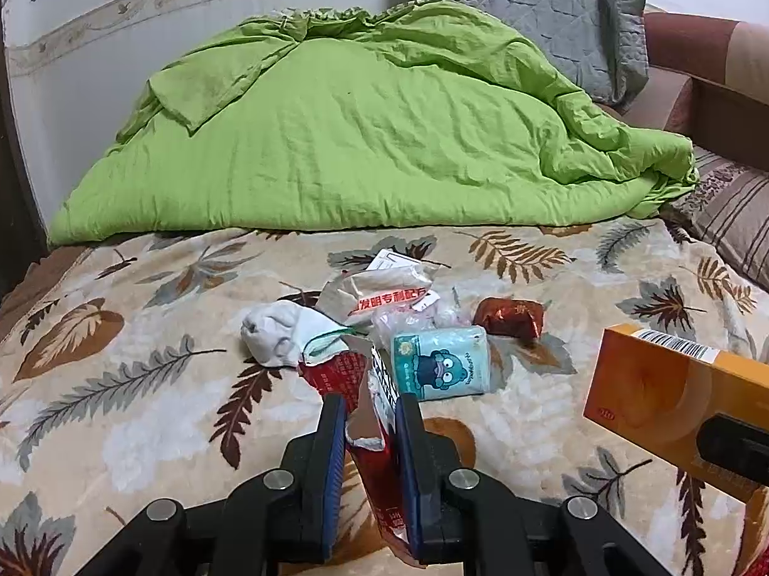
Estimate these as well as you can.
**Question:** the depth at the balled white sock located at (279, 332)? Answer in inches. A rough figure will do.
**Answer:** 13 in

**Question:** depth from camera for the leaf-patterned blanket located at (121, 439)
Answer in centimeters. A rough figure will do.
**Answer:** 26 cm

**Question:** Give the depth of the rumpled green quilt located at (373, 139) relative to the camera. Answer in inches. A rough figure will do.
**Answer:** 24 in

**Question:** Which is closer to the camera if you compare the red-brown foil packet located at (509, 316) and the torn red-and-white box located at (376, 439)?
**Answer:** the torn red-and-white box

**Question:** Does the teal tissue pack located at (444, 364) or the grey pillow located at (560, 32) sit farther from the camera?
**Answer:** the grey pillow

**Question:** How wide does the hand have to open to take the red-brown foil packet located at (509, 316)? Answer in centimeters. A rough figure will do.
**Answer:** 4 cm

